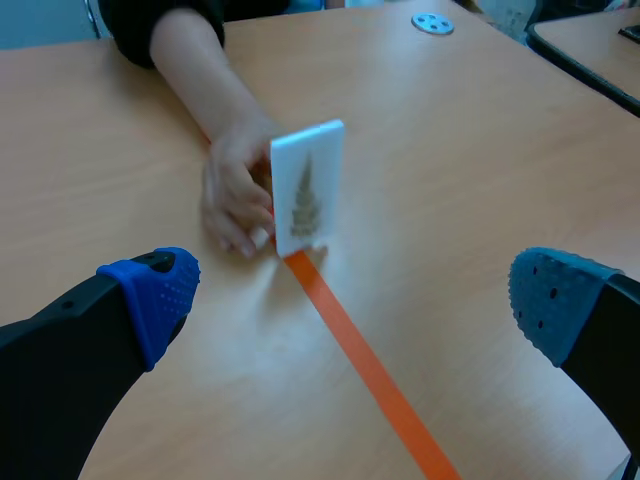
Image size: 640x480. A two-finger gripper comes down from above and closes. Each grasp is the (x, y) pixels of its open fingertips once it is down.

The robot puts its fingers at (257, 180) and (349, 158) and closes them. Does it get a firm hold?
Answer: Yes

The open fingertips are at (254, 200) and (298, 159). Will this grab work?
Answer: No

